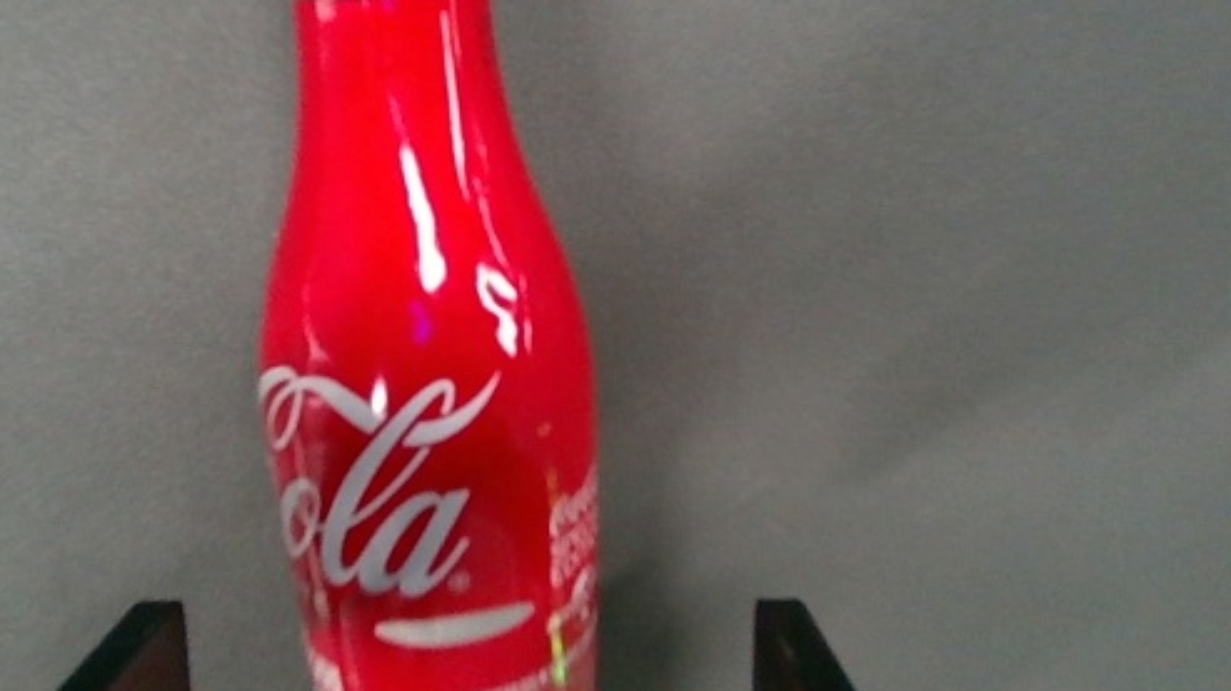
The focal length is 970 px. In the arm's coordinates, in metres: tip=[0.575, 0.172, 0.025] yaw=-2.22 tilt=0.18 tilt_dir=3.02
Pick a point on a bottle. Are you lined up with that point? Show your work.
Bottle: at (435, 412)
Going straight down, the gripper lands at: (460, 618)
Offset right in the picture ≈ -0.002 m
Offset up in the picture ≈ 0.045 m
Picture right, in the arm's axes = (cos(yaw), sin(yaw)) = (cos(-2.22), sin(-2.22)) = (-0.605, -0.797)
Picture up, in the arm's axes = (-sin(yaw), cos(yaw)) = (0.797, -0.605)
Move = offset right · picture right + offset up · picture up = -0.002 · (-0.605, -0.797) + 0.045 · (0.797, -0.605) = (0.037, -0.026) m
Goal = tip + move = (0.575, 0.172) + (0.037, -0.026) = (0.612, 0.146) m
Length of the move = √(0.037² + (-0.026)²) = 0.045 m
Lined up (within 0.02 m)? 0.045 ≥ 0.02, so no
